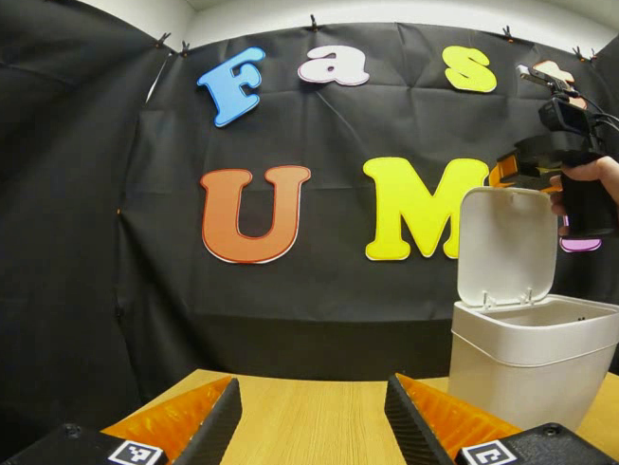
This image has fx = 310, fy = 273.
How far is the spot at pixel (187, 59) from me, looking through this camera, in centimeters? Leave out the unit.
87.5
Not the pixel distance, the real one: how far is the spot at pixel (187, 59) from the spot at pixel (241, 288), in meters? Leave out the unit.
0.940
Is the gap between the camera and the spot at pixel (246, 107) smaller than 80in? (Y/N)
Y
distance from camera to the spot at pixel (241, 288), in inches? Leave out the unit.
29.2
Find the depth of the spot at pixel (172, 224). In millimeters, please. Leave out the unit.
776
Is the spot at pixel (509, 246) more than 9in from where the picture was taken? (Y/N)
Y
